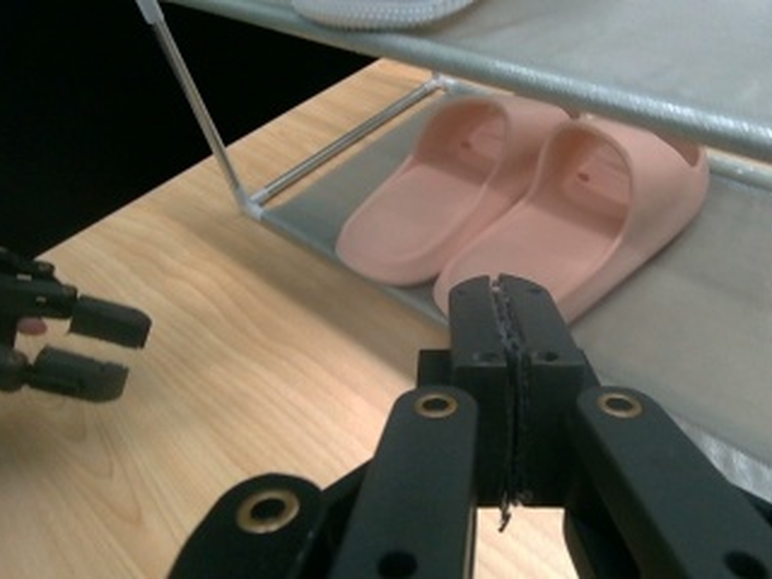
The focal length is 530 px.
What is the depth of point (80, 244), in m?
0.47
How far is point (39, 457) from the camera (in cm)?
32.3
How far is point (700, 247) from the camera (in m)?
0.37
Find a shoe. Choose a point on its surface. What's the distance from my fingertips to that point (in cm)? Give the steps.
Where the fingertips would meet: at (491, 319), depth ≈ 11.2 cm
Shoe: at (611, 199), depth ≈ 39.3 cm
Ahead = object depth - fingertip depth = 39.3 - 11.2 = 28.1 cm
Right of the fingertips ≈ 11.2 cm
Down from the fingertips ≈ -7.4 cm
Total distance = √(ahead² + right² + down²) = √(28.1² + 11.2² + (-7.4)²) = 31.1 cm
